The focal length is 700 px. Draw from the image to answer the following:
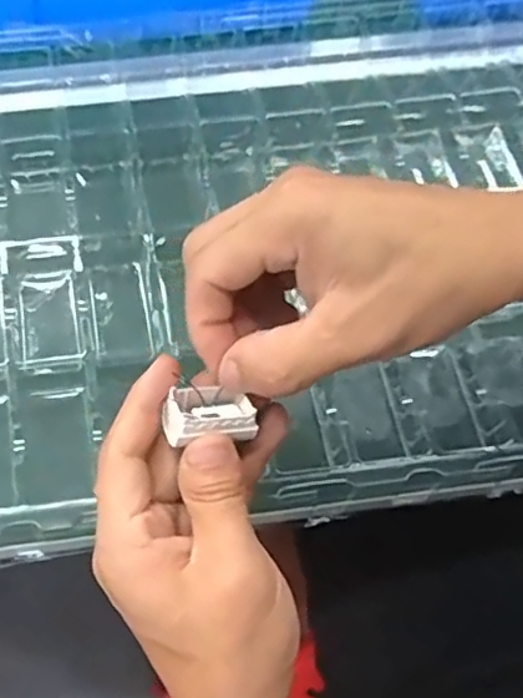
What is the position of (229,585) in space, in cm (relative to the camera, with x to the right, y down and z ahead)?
(-1.2, 8.3, 24.0)

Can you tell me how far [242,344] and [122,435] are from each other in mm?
57

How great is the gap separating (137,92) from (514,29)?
280 millimetres

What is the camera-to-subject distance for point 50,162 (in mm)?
449

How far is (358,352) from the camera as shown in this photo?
0.840 feet

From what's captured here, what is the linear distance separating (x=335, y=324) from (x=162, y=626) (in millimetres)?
125

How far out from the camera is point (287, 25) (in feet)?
1.684

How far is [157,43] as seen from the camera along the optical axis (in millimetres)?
499

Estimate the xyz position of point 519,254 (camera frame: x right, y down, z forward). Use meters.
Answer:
(0.083, -0.030, 0.255)

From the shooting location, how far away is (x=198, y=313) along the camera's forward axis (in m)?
0.268

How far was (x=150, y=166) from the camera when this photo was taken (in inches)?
18.33

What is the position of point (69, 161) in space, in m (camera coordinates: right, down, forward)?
(-0.127, -0.120, 0.448)

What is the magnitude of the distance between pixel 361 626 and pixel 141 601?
31.3 centimetres

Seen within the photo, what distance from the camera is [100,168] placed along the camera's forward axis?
0.456 metres

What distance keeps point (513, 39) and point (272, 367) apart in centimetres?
41.8

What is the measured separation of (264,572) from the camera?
0.819ft

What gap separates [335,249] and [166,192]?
0.254 meters

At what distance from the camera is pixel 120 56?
0.494m
